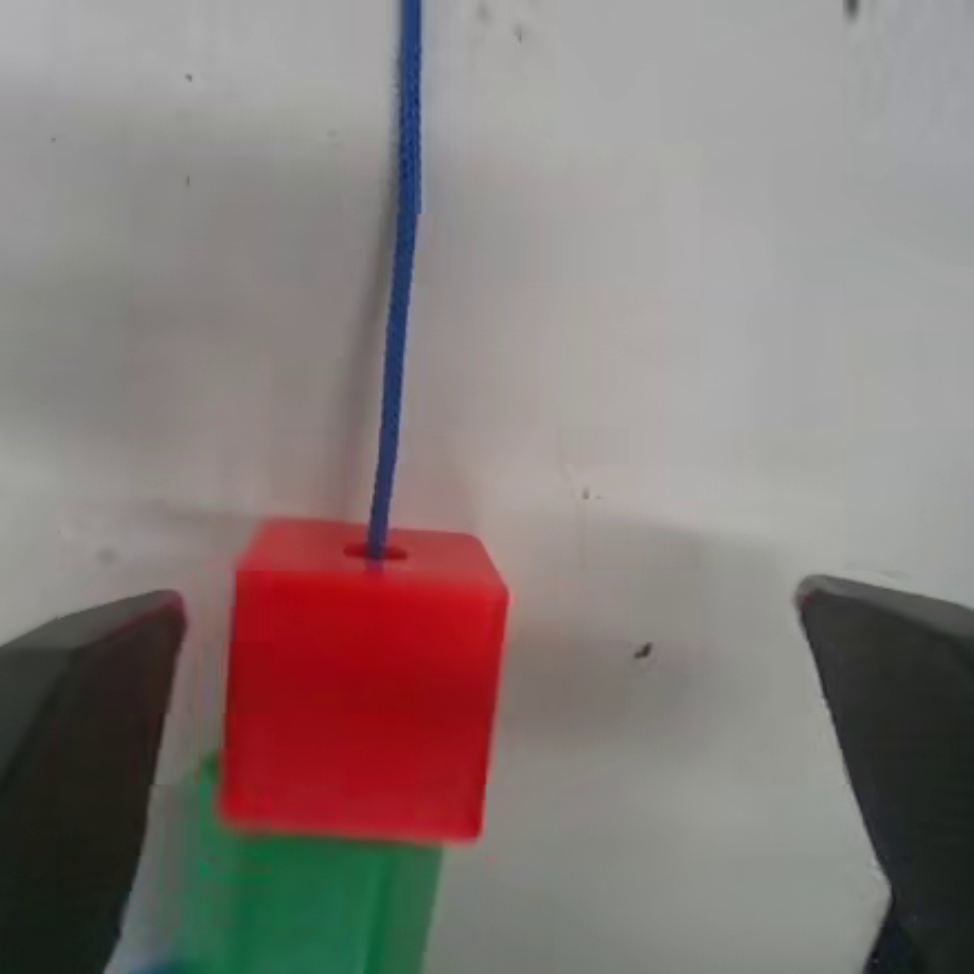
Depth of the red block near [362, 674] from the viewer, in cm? approx. 8.9 centimetres
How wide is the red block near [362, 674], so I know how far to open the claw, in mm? approx. 27 millimetres
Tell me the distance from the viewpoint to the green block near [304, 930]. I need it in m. approx. 0.100 metres
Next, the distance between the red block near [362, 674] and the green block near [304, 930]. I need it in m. approx. 0.034 metres
